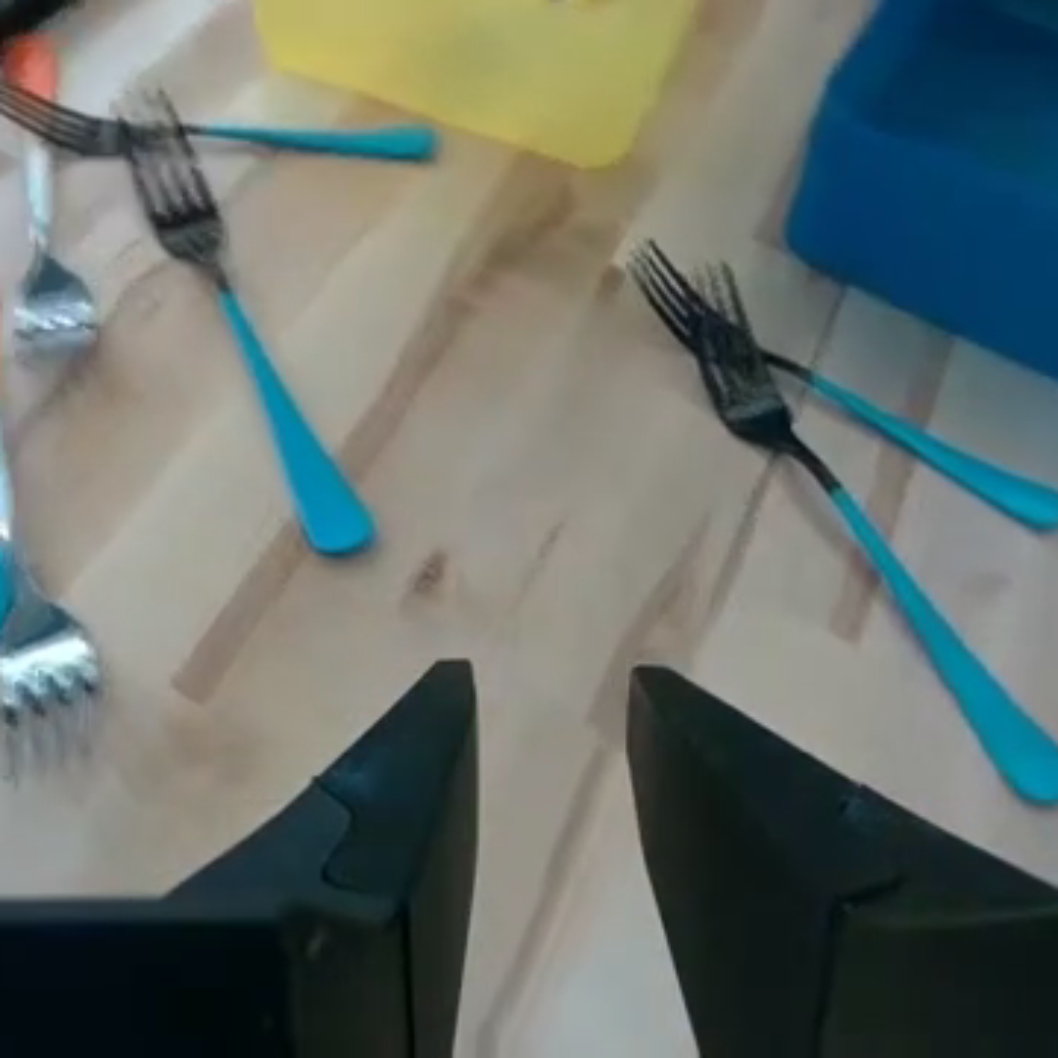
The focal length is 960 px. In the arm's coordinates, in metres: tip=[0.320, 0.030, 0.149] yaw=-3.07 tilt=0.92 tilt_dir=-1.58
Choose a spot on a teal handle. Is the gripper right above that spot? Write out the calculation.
Teal handle: at (1033, 762)
Where the gripper would land: (449, 943)
Offset right in the picture ≈ 0.169 m
Offset up in the picture ≈ 0.050 m
Picture right, in the arm's axes = (cos(yaw), sin(yaw)) = (cos(-3.07), sin(-3.07)) = (-0.997, -0.072)
Picture up, in the arm's axes = (-sin(yaw), cos(yaw)) = (0.072, -0.997)
Move = offset right × picture right + offset up × picture up = 0.169 × (-0.997, -0.072) + 0.050 × (0.072, -0.997) = (-0.165, -0.062) m
New position = tip + move = (0.320, 0.030) + (-0.165, -0.062) = (0.155, -0.032) m
Distance to move = √((-0.165)² + (-0.062)²) = 0.176 m
Lined up (within 0.02 m)? 0.176 ≥ 0.02, so no
